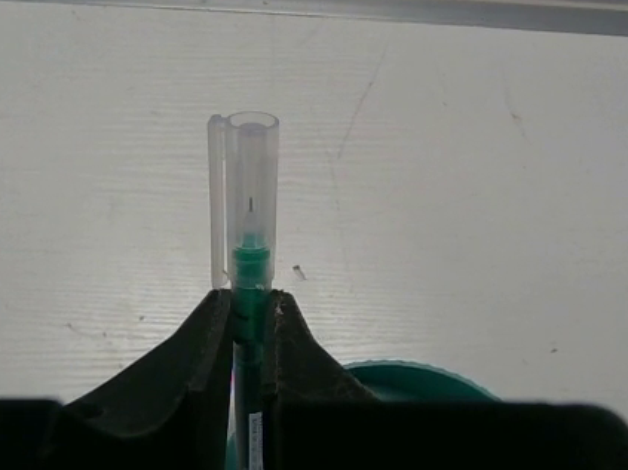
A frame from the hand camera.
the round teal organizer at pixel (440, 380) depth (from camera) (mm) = 230
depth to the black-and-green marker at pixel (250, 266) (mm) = 141
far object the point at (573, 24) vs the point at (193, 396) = point at (573, 24)
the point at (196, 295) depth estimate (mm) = 314
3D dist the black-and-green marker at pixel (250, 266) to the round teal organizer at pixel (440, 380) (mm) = 121
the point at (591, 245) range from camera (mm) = 362
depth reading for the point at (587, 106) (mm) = 392
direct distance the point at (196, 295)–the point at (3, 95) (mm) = 166
